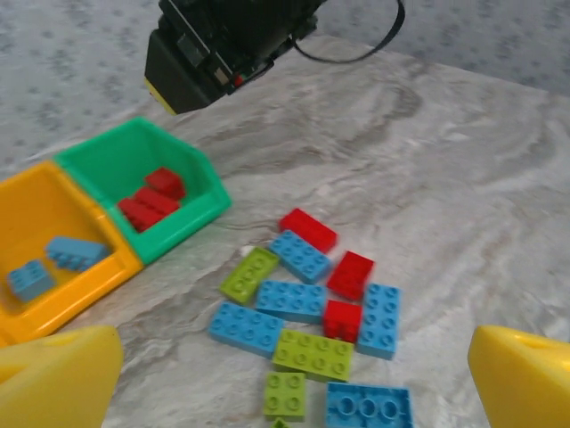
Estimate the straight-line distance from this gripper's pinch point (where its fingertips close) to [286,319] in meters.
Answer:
0.248

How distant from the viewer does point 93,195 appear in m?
0.356

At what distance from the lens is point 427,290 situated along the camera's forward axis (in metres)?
0.351

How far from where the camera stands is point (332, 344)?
29.8cm

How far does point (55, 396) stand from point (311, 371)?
0.794 ft

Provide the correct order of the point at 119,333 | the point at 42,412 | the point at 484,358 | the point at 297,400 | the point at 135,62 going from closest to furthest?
1. the point at 42,412
2. the point at 484,358
3. the point at 297,400
4. the point at 119,333
5. the point at 135,62

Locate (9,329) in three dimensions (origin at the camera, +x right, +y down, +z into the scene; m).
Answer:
(-0.238, 0.097, 0.293)

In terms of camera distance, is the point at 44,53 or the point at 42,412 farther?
the point at 44,53

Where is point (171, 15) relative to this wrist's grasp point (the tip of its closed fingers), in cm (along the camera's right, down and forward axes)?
(-7.5, -15.9, 12.3)

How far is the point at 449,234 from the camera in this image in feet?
1.309

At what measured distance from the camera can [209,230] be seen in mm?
422

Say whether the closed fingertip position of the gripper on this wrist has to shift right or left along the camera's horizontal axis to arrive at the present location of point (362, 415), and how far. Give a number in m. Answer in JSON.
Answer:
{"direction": "right", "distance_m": 0.053}

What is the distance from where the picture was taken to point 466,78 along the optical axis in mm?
656

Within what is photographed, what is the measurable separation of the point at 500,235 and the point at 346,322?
8.77 inches

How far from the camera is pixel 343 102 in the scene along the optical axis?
616mm

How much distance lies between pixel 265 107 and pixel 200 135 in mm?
129

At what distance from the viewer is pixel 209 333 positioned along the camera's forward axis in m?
0.316

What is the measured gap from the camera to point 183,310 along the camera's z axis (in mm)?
348

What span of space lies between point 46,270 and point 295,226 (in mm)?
268

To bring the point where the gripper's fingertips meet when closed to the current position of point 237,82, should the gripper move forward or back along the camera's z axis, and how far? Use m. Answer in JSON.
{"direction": "forward", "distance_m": 0.146}

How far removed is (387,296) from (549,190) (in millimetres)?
284

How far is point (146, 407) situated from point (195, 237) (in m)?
0.185

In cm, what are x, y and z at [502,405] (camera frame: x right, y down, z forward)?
(4.9, 4.4, 8.0)

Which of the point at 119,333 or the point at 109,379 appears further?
the point at 119,333

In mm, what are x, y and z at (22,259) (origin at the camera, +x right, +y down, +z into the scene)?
(-309, 52, 400)

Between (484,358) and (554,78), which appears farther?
(554,78)

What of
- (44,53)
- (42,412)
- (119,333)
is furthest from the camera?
(44,53)
